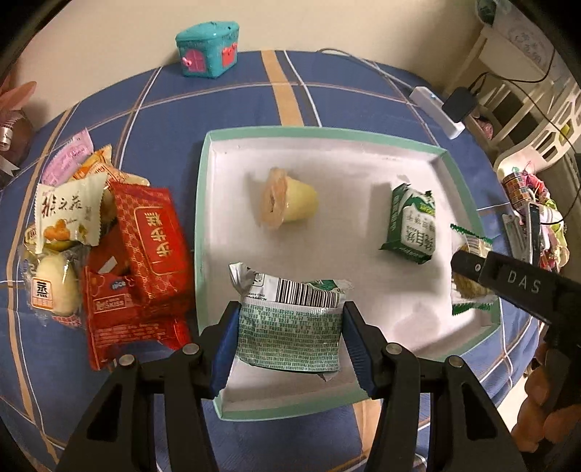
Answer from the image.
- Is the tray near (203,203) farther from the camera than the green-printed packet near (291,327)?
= Yes
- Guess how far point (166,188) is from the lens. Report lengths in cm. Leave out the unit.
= 18.2
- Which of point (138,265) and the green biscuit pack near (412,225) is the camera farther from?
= green biscuit pack near (412,225)
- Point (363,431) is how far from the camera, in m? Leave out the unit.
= 0.139
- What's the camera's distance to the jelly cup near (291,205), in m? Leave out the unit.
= 0.152
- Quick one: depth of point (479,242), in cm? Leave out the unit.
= 13.5
